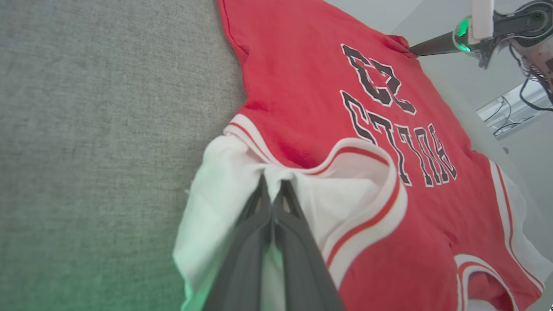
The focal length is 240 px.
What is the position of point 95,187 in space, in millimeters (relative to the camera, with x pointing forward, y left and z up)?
(84, 64, -11)

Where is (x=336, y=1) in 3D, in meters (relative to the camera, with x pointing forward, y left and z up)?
(0.537, -0.138, 0.358)

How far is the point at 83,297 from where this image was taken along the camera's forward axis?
73mm

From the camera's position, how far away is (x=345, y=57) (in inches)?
8.60

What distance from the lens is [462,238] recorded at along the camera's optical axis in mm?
194

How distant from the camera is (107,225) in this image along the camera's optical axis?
0.082m

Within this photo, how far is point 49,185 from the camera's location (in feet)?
0.252

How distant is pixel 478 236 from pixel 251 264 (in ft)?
0.785

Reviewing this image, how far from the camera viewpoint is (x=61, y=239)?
7.4 cm

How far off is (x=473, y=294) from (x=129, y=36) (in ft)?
0.870

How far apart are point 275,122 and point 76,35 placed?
0.327 ft

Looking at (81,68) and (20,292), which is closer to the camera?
(20,292)

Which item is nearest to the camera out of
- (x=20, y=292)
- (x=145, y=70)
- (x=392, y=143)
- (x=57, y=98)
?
(x=20, y=292)

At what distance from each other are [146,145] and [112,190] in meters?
0.021

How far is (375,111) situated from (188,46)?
0.154 metres

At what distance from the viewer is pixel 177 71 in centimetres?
12.0

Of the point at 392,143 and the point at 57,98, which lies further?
the point at 392,143

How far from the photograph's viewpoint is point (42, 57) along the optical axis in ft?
0.296

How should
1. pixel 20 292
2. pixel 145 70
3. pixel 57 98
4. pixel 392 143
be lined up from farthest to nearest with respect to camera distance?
pixel 392 143
pixel 145 70
pixel 57 98
pixel 20 292

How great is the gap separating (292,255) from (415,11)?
81.8 centimetres

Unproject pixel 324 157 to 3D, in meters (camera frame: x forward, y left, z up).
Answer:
(0.130, -0.026, -0.001)

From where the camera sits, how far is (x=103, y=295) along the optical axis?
0.075 meters

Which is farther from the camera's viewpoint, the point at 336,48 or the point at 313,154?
the point at 336,48
